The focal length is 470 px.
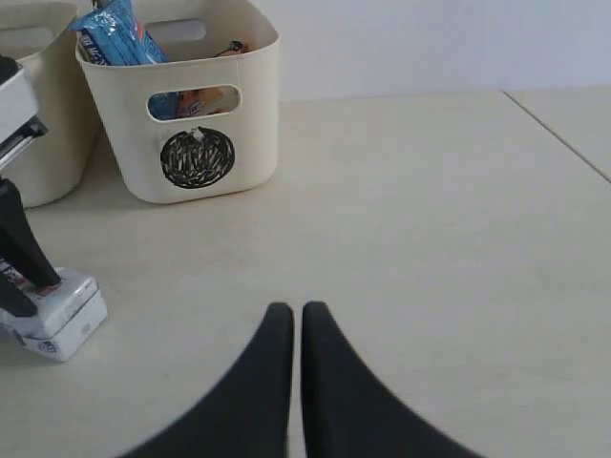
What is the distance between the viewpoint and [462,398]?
0.296 m

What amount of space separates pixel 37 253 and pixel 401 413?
29.6 cm

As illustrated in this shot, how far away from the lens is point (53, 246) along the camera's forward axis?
0.421 m

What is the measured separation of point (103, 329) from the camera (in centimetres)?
34.5

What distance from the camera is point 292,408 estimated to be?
0.338 feet

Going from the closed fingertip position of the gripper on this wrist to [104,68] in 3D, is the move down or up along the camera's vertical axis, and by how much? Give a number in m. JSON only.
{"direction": "up", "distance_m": 0.142}

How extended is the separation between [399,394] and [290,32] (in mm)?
471

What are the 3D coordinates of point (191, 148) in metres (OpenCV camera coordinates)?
(-0.103, -0.055, 0.430)

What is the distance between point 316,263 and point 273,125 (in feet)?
0.493

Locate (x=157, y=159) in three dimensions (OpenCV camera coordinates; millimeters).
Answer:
(-133, -45, 428)

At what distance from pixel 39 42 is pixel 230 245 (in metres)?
0.398

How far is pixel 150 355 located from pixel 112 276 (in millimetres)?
94

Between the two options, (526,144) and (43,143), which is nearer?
(43,143)

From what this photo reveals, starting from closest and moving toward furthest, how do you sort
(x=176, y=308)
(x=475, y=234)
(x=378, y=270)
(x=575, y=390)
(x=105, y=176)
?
(x=575, y=390)
(x=176, y=308)
(x=378, y=270)
(x=475, y=234)
(x=105, y=176)

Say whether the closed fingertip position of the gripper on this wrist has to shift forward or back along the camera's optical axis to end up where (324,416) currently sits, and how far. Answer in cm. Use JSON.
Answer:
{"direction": "back", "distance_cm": 5.0}

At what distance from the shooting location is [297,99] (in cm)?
66.7

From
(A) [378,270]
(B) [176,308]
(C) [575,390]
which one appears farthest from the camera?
(A) [378,270]

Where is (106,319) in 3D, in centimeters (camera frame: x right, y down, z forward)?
(-14.7, 8.2, 35.3)

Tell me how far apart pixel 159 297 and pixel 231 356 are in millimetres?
84

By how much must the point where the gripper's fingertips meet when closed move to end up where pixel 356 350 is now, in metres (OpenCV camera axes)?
(0.037, 0.066, 0.206)

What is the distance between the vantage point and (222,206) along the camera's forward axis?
46.6cm

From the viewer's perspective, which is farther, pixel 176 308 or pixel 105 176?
pixel 105 176

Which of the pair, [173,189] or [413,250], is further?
[173,189]

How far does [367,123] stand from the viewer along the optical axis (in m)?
0.606

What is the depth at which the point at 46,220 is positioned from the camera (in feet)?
1.483

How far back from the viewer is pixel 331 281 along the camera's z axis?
0.379m

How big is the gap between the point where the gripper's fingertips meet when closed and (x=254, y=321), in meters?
0.236
